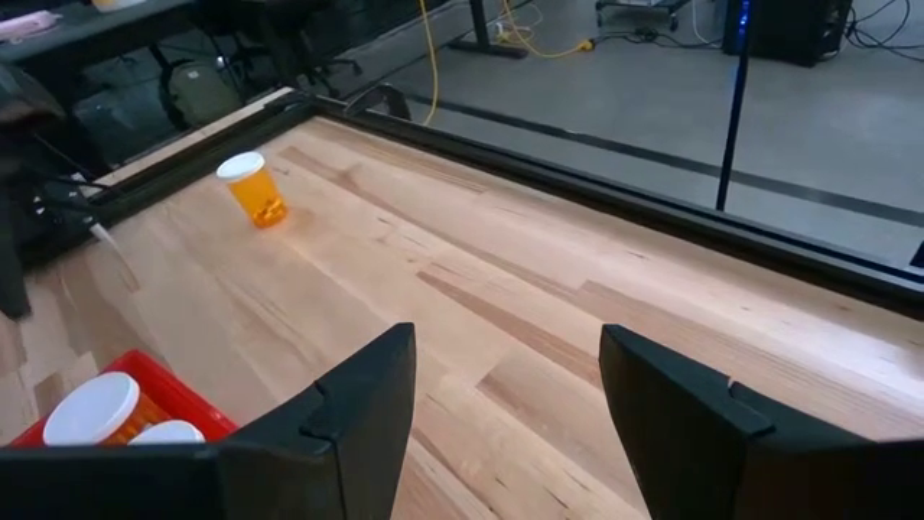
To be level with the black frame rail at pixel (x=835, y=269), the gripper must still advance 16.7 centimeters.
The hand-frame displacement from the fingertips to the white cap at pixel (x=94, y=410) is 21.1 centimeters to the left, 10.6 centimeters down and 10.7 centimeters forward.
Measured against the claw, the black frame rail at pixel (x=835, y=269) lies right.
